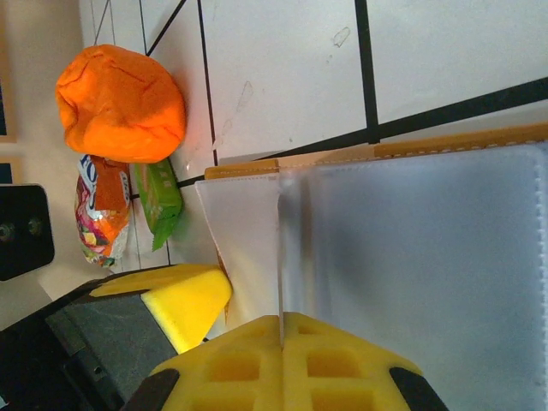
the spot at pixel (236, 181) camera distance	6 inches.
camera depth of the spot at pixel (172, 276)	6 inches.
Distance (the spot at pixel (50, 73), the spot at pixel (83, 98))	18 inches.
nearer of the spot at pixel (276, 354) and the spot at pixel (44, 222)	The spot at pixel (276, 354).
measured depth of the spot at pixel (328, 173)	4 inches.
distance camera to the spot at pixel (83, 98)	7 inches.
the spot at pixel (50, 73) depth	22 inches.
